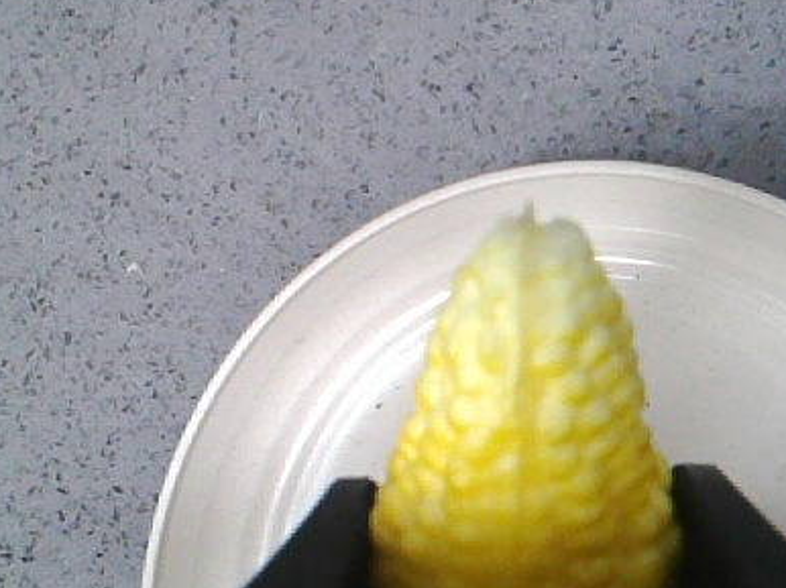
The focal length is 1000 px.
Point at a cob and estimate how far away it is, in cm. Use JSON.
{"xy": [526, 532], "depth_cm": 9.6}
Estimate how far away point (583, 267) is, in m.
0.10
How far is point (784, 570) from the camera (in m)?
0.09
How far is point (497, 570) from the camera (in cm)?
9.6
